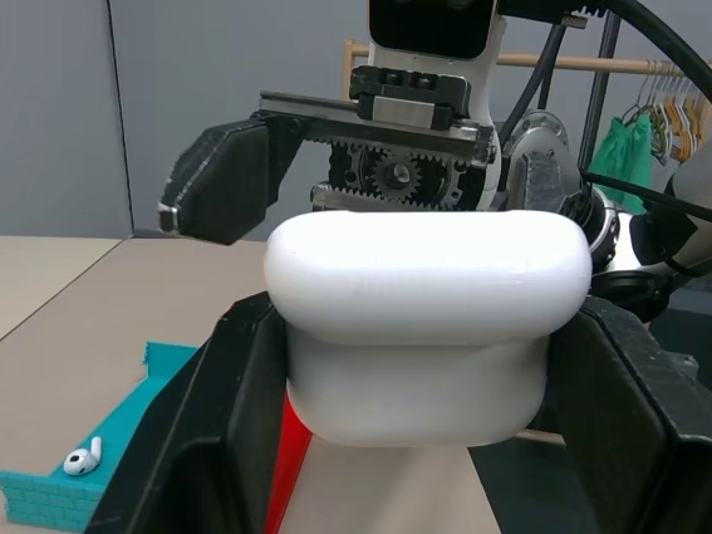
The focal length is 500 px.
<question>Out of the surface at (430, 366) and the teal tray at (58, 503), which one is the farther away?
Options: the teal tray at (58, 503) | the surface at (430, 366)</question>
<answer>the teal tray at (58, 503)</answer>
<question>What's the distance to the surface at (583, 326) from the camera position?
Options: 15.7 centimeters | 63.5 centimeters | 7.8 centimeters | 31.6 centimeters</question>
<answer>7.8 centimeters</answer>
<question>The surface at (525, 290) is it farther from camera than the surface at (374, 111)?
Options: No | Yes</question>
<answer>No</answer>
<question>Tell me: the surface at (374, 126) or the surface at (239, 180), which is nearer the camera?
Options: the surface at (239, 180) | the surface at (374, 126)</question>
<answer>the surface at (239, 180)</answer>
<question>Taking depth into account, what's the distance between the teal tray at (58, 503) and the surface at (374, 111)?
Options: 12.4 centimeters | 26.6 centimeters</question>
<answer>26.6 centimeters</answer>
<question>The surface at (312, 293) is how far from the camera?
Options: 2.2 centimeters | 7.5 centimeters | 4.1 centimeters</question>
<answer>7.5 centimeters</answer>
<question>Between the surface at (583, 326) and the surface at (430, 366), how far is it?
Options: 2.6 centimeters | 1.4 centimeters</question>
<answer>2.6 centimeters</answer>
